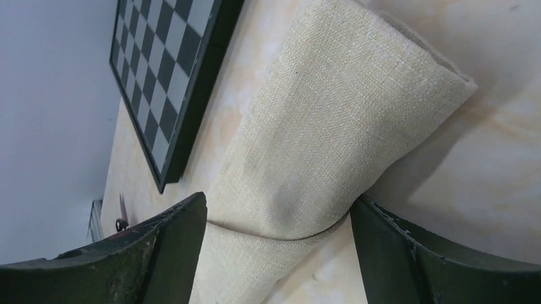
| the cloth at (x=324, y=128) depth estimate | 5 in |
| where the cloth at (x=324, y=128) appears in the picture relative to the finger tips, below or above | above |
